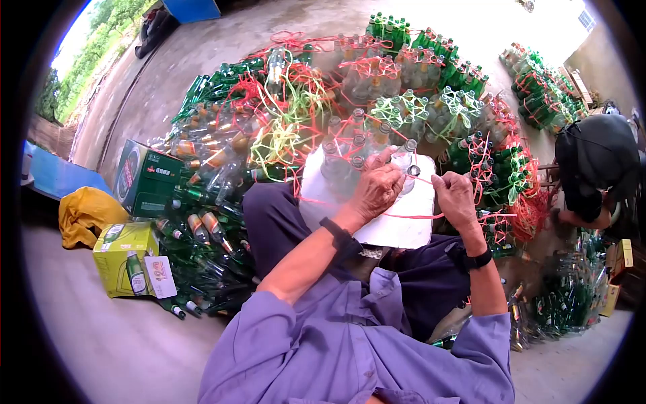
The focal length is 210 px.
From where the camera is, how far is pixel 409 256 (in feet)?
2.199

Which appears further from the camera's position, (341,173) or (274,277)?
(341,173)

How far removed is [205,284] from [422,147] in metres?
1.195

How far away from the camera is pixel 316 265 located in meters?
0.361

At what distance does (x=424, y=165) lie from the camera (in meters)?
0.650

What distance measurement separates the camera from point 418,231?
2.126 feet

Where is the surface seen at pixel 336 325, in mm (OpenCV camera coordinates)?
(-2, 238, 350)

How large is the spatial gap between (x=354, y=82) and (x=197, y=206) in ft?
2.935

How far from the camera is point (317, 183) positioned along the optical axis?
67.8 cm

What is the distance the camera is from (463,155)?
72.0cm

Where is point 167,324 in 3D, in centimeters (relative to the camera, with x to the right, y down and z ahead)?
(-64.2, 46.2, 48.1)

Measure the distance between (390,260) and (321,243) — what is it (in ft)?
1.641

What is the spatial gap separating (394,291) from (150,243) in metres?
0.902

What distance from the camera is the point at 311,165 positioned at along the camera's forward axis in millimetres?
694

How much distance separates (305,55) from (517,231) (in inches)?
61.79

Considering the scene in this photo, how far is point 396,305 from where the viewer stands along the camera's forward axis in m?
0.442

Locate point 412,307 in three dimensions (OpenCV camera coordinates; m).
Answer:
(0.181, 0.253, 0.429)

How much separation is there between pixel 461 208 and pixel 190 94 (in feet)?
5.253

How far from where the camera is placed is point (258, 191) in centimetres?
41.5
